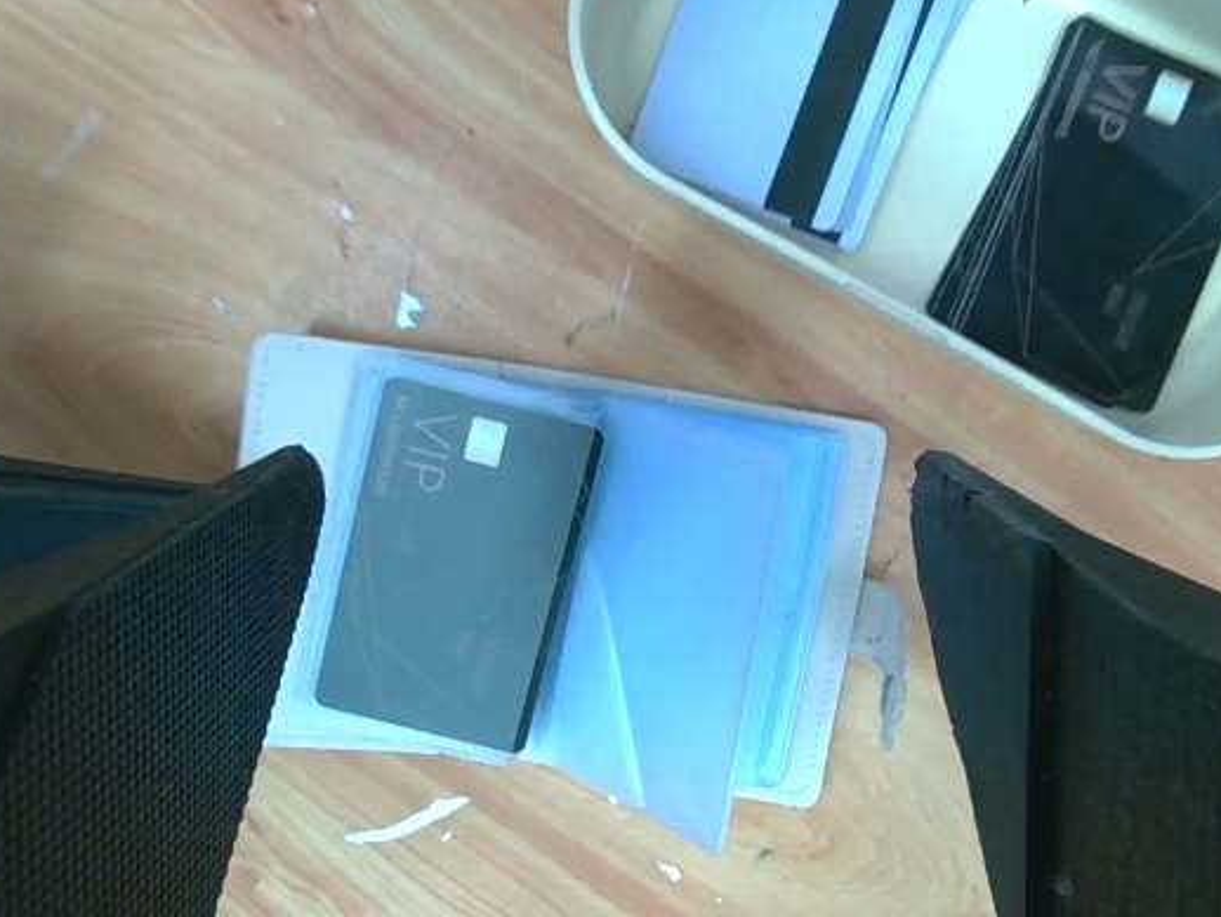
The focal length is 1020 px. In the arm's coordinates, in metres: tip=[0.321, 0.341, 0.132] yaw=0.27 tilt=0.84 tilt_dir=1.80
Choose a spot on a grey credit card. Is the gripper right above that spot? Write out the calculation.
Grey credit card: pixel (479, 467)
Spot straight below the gripper: (615, 413)
Error right in the image ~ -0.033 m
Error up in the image ~ -0.013 m
Image right, in the arm's axes = (cos(yaw), sin(yaw)) = (cos(0.27), sin(0.27)) = (0.964, 0.267)
Image up, in the arm's axes = (-sin(yaw), cos(yaw)) = (-0.267, 0.964)
Move = error right * image right + error up * image up = -0.033 * (0.964, 0.267) + (-0.013) * (-0.267, 0.964) = (-0.028, -0.021) m
Target = tip + move = (0.321, 0.341) + (-0.028, -0.021) = (0.293, 0.320) m
Distance to move = sqrt((-0.028)**2 + (-0.021)**2) = 0.035 m
Lined up (within 0.02 m)? 0.035 >= 0.02, so no
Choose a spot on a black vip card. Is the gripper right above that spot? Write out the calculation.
Black vip card: pixel (1078, 269)
Spot straight below the gripper: (615, 413)
Error right in the image ~ 0.116 m
Error up in the image ~ 0.035 m
Image right, in the arm's axes = (cos(yaw), sin(yaw)) = (cos(0.27), sin(0.27)) = (0.964, 0.267)
Image up, in the arm's axes = (-sin(yaw), cos(yaw)) = (-0.267, 0.964)
Move = error right * image right + error up * image up = 0.116 * (0.964, 0.267) + 0.035 * (-0.267, 0.964) = (0.102, 0.065) m
Target = tip + move = (0.321, 0.341) + (0.102, 0.065) = (0.423, 0.406) m
Distance to move = sqrt(0.102**2 + 0.065**2) = 0.121 m
Lined up (within 0.02 m)? 0.121 >= 0.02, so no
